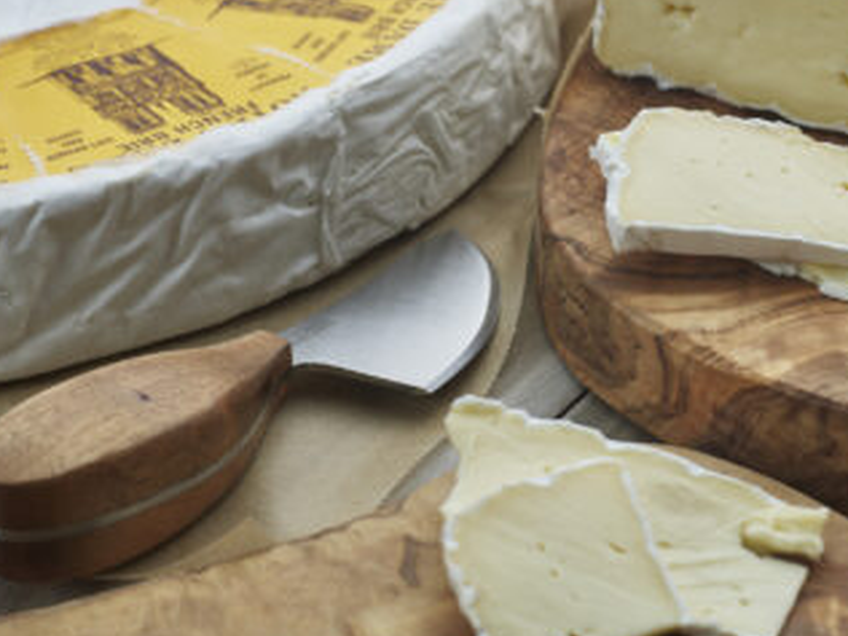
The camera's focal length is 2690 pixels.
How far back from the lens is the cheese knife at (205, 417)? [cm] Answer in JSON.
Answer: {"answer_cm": 53.1}
